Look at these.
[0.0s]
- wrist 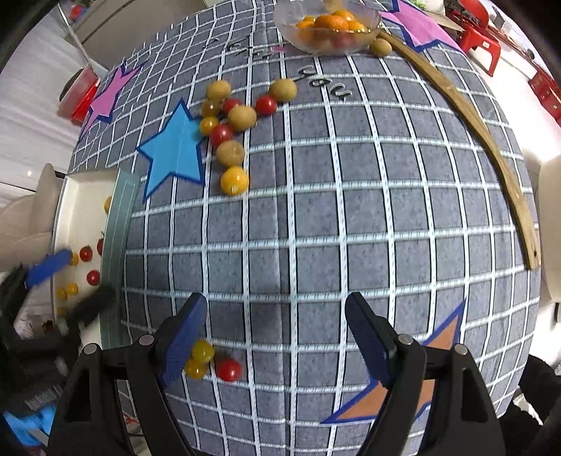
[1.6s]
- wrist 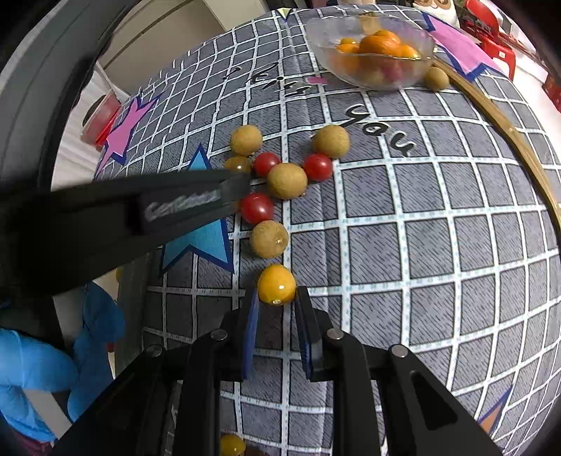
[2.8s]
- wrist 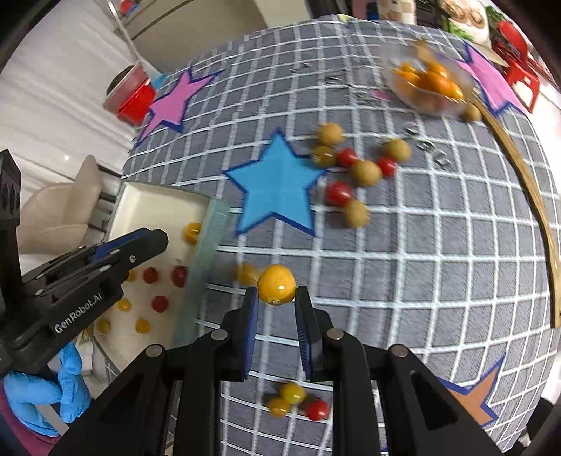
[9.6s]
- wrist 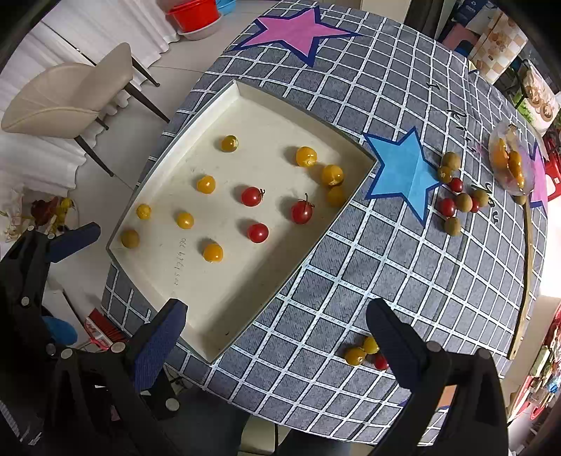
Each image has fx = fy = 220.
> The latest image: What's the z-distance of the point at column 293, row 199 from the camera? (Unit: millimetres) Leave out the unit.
239
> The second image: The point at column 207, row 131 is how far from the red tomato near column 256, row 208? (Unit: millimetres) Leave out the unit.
116
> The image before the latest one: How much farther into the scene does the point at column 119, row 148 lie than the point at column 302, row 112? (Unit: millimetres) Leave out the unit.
1019
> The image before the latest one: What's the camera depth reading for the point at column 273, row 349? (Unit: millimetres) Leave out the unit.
192
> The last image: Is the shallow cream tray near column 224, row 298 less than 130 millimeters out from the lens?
No.
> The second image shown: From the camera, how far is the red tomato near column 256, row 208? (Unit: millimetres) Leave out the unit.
132
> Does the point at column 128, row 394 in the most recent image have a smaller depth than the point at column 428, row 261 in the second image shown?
Yes.
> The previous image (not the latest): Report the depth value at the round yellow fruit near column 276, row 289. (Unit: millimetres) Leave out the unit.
116
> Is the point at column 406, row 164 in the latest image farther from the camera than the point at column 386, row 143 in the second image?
Yes.
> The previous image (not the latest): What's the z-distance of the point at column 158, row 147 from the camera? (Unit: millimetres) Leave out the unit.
321
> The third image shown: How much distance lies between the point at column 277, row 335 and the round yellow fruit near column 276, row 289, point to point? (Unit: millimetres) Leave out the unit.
101
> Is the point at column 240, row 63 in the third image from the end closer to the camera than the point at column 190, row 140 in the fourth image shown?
Yes.
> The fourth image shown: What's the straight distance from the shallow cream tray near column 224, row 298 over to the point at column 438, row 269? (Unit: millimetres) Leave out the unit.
268
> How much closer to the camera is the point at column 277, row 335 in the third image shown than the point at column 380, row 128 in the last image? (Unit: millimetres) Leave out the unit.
39
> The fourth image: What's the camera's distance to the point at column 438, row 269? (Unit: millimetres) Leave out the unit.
214
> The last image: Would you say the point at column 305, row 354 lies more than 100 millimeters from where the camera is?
Yes.
